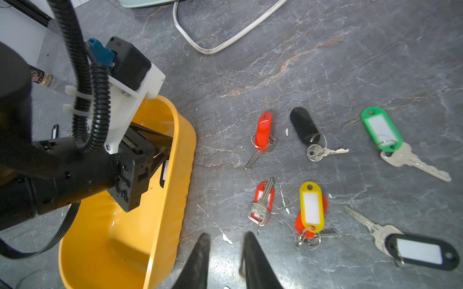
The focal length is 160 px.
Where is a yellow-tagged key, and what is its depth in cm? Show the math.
Pixel: (312, 217)
Opposite edges: (301, 208), (322, 206)
Apparent size = sqrt((322 - 301)^2 + (208 - 206)^2) = 21 px
Real size: about 2.2 cm
Depth = focal length * real size / apparent size = 160 * 2.2 / 21 = 16.8 cm
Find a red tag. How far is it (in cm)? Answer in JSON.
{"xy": [298, 224], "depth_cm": 18.2}
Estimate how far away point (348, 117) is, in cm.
18.7
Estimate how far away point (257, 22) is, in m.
0.252
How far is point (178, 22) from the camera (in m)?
0.322
